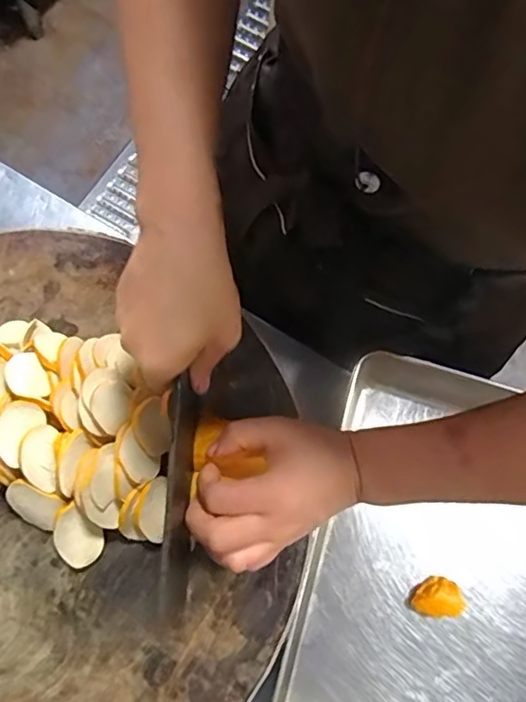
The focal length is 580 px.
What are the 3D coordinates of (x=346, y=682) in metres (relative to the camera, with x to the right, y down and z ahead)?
(0.069, 0.280, 0.512)

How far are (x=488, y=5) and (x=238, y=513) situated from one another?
0.317m

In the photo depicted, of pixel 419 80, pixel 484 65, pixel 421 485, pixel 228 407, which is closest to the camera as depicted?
pixel 484 65

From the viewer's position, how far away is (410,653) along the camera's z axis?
0.524 meters

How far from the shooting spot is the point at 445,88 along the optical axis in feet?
0.750

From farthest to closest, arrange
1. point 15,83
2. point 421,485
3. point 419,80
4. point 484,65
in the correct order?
point 15,83 > point 421,485 > point 419,80 > point 484,65

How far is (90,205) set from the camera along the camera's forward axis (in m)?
1.367

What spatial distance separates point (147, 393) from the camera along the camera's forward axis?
0.443m

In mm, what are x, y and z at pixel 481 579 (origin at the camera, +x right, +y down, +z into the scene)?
(195, 204, 548)

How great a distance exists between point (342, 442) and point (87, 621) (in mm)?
236

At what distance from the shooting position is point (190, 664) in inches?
17.24

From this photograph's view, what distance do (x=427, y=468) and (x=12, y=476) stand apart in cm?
30.3

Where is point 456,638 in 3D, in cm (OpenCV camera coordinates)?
(16.7, 25.0, 53.1)

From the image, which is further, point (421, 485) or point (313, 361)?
point (313, 361)

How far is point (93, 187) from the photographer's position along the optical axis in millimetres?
1373

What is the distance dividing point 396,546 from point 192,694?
21.9 centimetres

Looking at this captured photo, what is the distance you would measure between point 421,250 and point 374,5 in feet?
0.588

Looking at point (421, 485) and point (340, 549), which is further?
point (340, 549)

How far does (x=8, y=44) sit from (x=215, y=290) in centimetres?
146.8

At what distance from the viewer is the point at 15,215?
590mm

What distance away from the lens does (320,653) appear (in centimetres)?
51.4

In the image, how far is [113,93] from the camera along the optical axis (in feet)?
4.670
